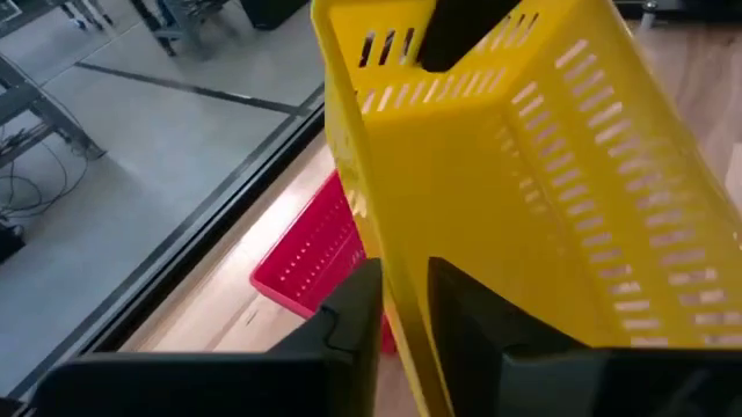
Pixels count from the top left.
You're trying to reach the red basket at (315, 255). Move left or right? left
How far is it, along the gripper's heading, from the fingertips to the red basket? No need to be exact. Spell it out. nineteen centimetres
